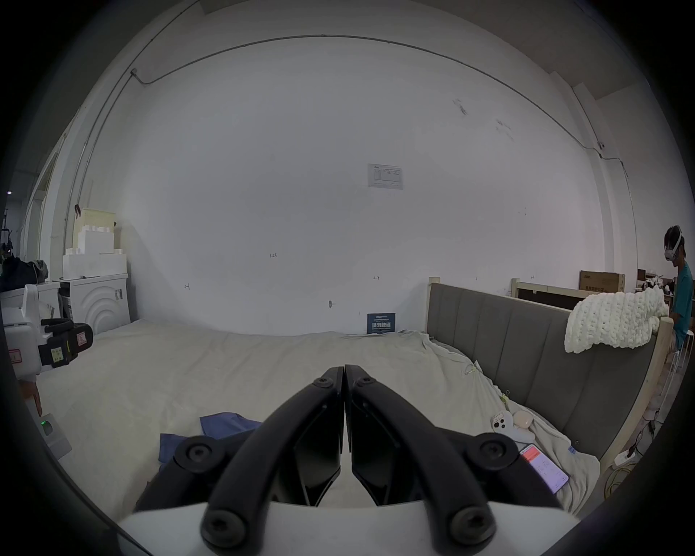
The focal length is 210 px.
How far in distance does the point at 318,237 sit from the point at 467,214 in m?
1.046

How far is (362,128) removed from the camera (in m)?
1.144

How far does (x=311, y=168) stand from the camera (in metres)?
1.139

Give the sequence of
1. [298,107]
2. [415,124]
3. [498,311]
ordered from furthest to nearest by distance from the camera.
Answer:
1. [415,124]
2. [298,107]
3. [498,311]

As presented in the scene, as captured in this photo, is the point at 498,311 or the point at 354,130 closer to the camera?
the point at 498,311

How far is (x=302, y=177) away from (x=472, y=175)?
123.2cm

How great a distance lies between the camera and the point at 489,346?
593 mm

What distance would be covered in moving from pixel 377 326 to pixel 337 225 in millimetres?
664

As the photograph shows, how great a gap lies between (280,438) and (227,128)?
1.721m

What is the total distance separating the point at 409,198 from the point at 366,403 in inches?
52.32

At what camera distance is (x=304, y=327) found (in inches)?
47.34

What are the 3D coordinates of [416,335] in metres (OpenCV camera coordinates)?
(0.385, 0.319, 1.082)

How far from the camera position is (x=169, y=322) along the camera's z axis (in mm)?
1097

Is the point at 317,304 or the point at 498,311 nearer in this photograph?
the point at 498,311

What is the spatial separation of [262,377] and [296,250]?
0.736 metres

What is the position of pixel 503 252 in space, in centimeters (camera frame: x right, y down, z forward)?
(122.3, -20.6, 130.7)

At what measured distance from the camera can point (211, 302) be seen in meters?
1.137

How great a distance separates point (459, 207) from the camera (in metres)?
1.248

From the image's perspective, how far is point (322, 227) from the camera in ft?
3.856

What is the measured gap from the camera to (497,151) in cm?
125.0

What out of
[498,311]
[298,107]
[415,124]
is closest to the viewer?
[498,311]

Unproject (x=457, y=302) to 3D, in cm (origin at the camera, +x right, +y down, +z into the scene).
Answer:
(50.2, 10.9, 85.6)
